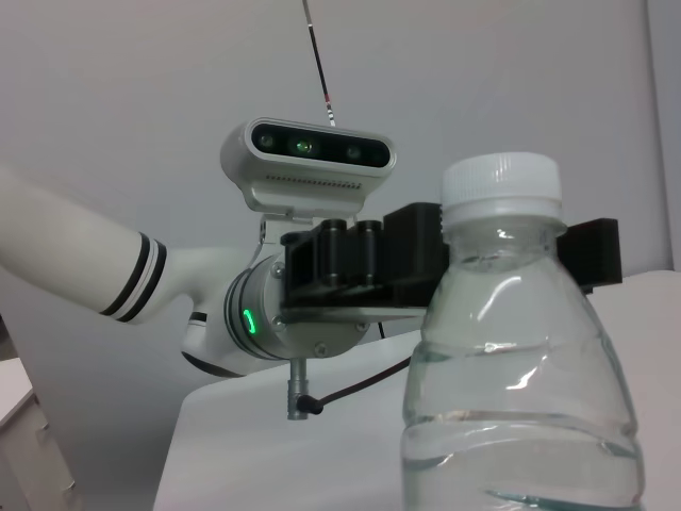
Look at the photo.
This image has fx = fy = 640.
Along the viewing direction, how far away is point (x=196, y=116)?
A) 0.680 m
B) 0.433 m
A
Find out if point (x=513, y=66) is farther than 2 m from the camera
A) Yes
B) No
B
Point (x=652, y=200) is how far from point (x=222, y=439)?
A) 2.275 m
B) 1.417 m
C) 0.549 m
D) 0.882 m
C
Please identify which of point (x=222, y=439) and point (x=652, y=200) is nearest the camera.
A) point (x=222, y=439)
B) point (x=652, y=200)
A
Point (x=499, y=136) is how far from point (x=196, y=116)?
A) 0.109 m
B) 0.332 m
C) 0.191 m
D) 0.063 m
B
Depth estimate for point (x=146, y=373), please.
A) 0.751 m
B) 1.166 m
A
how far point (x=513, y=66) from point (x=146, y=373)
A) 0.537 m
B) 1.135 m
A
How far is point (x=499, y=136) from where the picture was taken?
A) 0.723 m
B) 0.072 m
C) 0.335 m
D) 0.155 m
A
